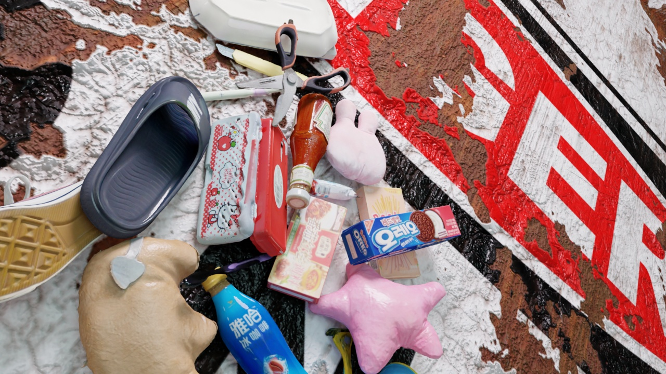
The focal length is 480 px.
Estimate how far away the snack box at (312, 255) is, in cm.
68.8
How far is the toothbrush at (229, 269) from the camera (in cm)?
59.9
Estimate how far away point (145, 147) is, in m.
0.545
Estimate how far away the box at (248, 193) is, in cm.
67.6
